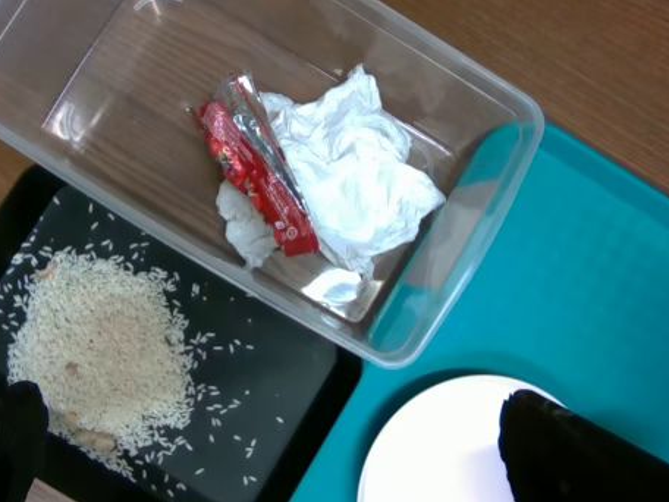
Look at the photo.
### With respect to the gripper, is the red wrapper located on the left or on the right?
left

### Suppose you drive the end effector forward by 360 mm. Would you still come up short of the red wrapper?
no

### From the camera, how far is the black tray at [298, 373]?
362 mm

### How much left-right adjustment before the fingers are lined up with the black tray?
right by 17 mm

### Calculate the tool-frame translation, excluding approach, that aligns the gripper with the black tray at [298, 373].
right by 17 mm, down by 178 mm

